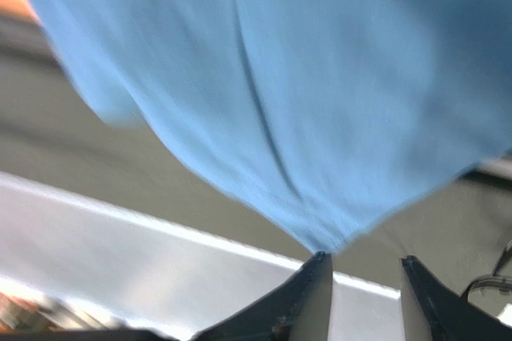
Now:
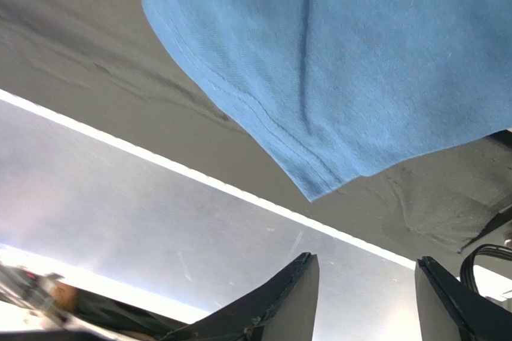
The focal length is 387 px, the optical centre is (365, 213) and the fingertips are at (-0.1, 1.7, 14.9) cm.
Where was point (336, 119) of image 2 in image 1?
[318, 185]
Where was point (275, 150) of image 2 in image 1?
[281, 219]
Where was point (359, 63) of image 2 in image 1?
[319, 138]
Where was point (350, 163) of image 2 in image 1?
[345, 220]
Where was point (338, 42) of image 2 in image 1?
[296, 127]
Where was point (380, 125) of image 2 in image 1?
[357, 184]
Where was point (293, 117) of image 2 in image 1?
[283, 190]
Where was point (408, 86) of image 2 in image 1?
[366, 147]
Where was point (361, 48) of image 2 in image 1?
[317, 127]
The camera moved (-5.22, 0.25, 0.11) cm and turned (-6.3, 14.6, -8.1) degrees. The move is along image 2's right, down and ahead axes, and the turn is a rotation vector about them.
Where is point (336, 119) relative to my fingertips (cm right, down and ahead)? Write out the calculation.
In image 1: (318, 185)
Lens distortion: small
Corrected for the turn = (318, 185) rotated by (6.3, -14.6, 8.1) degrees = (219, 124)
Parallax in x = 219 − 336 = -117 px
Pixels from centre = 219 − 365 = -146 px
Depth = (focal length × move right − pixels from centre × move ahead) ÷ parallax = (387 × (-5.22) − (-146) × 0.11) ÷ (-117) = (-2020.14 − (-16.06)) ÷ (-117) = -2004.08 ÷ (-117) = 17.1 cm
Right of the camera = (x − centre x) × depth ÷ focal length = (336 − 365) × 17.1 ÷ 387 = -1.3 cm
Down from the camera = (y − centre y) × depth ÷ focal length = (119 − 213) × 17.1 ÷ 387 = -4.2 cm
From the fingertips = (right, down, depth) − fingertips = (-1.3, -4.2, 17.1) − (-0.1, 1.7, 14.9) = (-1.2, -5.9, 2.2) cm
Is that point where the fingertips would close? no
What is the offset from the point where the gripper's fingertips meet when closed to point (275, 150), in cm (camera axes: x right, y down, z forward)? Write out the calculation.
In image 1: (281, 219)
Lens distortion: small
Corrected for the turn = (281, 219) rotated by (6.3, -14.6, 8.1) degrees = (172, 154)
Parallax in x = 172 − 275 = -103 px
Pixels from centre = 172 − 365 = -193 px
Depth = (focal length × move right − pixels from centre × move ahead) ÷ parallax = (387 × (-5.22) − (-193) × 0.11) ÷ (-103) = (-2020.14 − (-21.23)) ÷ (-103) = -1998.91 ÷ (-103) = 19.4 cm
Right of the camera = (x − centre x) × depth ÷ focal length = (275 − 365) × 19.4 ÷ 387 = -4.5 cm
Down from the camera = (y − centre y) × depth ÷ focal length = (150 − 213) × 19.4 ÷ 387 = -3.2 cm
From the fingertips = (right, down, depth) − fingertips = (-4.5, -3.2, 19.4) − (-0.1, 1.7, 14.9) = (-4.4, -4.9, 4.5) cm
Is that point where the fingertips would close? no
